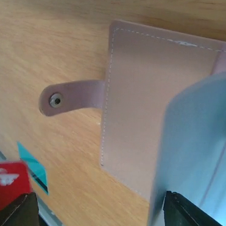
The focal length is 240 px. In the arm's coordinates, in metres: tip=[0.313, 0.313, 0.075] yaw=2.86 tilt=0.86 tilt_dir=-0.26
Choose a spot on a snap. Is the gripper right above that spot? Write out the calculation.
Snap: pixel (55, 100)
Where the gripper would land: (189, 148)
Offset right in the picture ≈ -0.071 m
Offset up in the picture ≈ 0.017 m
Picture right, in the arm's axes = (cos(yaw), sin(yaw)) = (cos(2.86), sin(2.86)) = (-0.961, 0.278)
Picture up, in the arm's axes = (-sin(yaw), cos(yaw)) = (-0.278, -0.961)
Move = offset right × picture right + offset up × picture up = -0.071 × (-0.961, 0.278) + 0.017 × (-0.278, -0.961) = (0.064, -0.036) m
New position = tip + move = (0.313, 0.313) + (0.064, -0.036) = (0.377, 0.277) m
Distance to move = √(0.064² + (-0.036)²) = 0.073 m
Lined up (within 0.02 m)? 0.073 ≥ 0.02, so no
